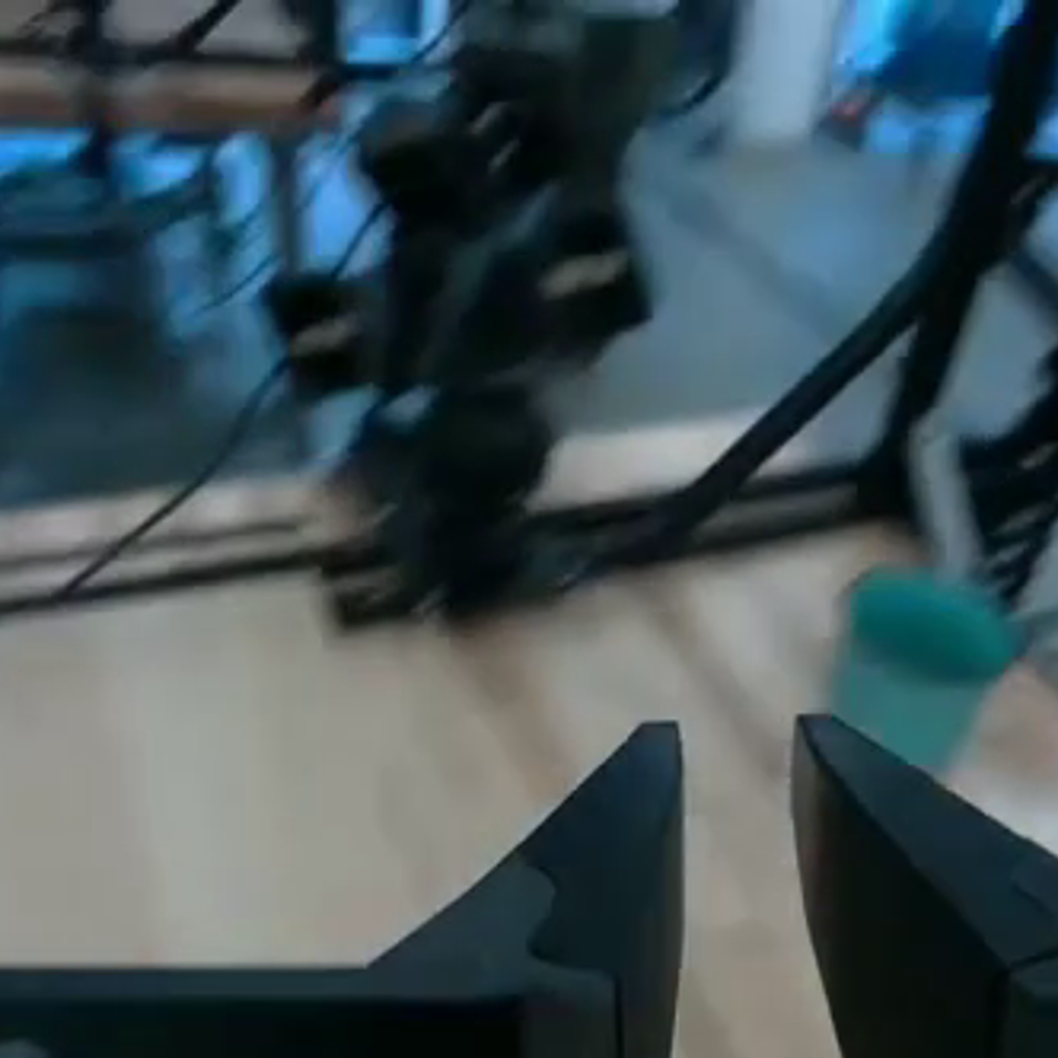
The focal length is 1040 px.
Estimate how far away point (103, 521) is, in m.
0.748
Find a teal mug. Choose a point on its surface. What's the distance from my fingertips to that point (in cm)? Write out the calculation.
Where the fingertips would meet: at (734, 765), depth ~ 11.0 cm
Teal mug: at (935, 642), depth ~ 67.7 cm
Forward = object depth - fingertip depth = 67.7 - 11.0 = 56.7 cm
Right of the fingertips ~ 18.5 cm
Down from the fingertips ~ 1.9 cm
Distance = sqrt(forward**2 + right**2 + down**2) = sqrt(56.7**2 + 18.5**2 + 1.9**2) = 59.7 cm
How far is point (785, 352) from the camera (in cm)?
289.5
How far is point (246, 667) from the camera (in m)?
0.661
